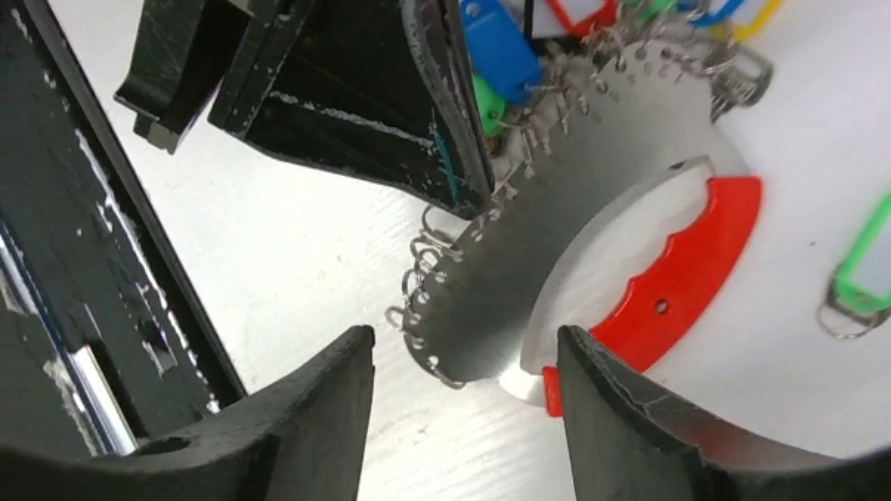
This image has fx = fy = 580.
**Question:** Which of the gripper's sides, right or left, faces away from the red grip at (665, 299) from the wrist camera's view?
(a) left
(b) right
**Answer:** a

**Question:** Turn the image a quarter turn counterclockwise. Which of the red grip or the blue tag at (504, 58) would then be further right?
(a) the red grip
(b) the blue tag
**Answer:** a

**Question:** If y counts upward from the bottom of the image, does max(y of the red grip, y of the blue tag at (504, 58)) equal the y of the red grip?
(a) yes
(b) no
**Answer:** b

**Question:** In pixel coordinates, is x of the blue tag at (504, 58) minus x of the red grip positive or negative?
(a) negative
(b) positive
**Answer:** a

